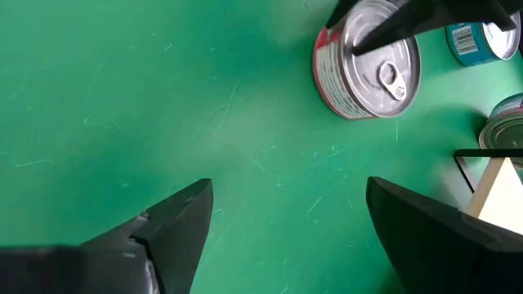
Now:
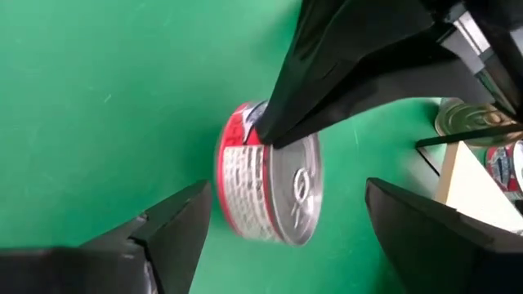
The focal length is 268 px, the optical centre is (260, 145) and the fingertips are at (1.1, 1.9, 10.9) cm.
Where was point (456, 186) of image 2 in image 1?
[491, 205]
